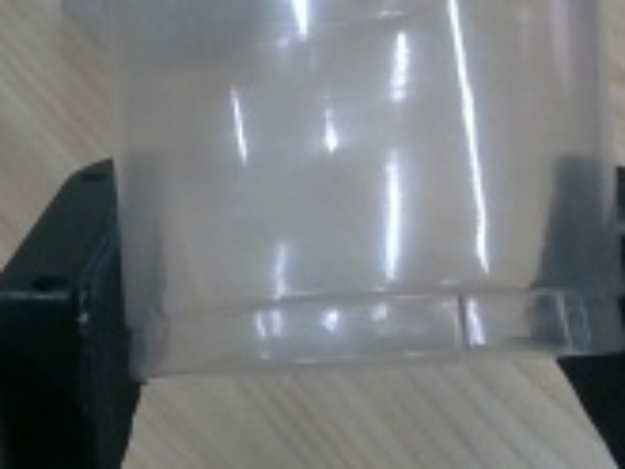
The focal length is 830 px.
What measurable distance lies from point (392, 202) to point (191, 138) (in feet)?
0.061

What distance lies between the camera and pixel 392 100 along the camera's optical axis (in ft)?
0.233

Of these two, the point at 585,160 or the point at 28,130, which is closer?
the point at 585,160

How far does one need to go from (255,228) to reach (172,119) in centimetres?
1.3

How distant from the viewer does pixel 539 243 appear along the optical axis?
0.074m

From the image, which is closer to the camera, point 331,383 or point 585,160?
point 585,160

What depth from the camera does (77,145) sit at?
251 mm

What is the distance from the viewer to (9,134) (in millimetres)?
249

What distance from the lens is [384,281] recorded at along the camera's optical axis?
0.071 meters

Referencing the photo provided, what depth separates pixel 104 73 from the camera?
26.3 cm

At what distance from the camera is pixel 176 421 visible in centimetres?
22.1

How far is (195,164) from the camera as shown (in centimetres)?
7.3

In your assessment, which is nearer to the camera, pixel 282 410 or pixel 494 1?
pixel 494 1

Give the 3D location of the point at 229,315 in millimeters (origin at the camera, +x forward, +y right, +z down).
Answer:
(72, -7, 7)

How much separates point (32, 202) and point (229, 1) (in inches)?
7.34

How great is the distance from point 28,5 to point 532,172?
0.238 metres

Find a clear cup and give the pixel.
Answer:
(350,51)

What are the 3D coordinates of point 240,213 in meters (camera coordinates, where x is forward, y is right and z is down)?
(0.072, -0.006, -0.002)
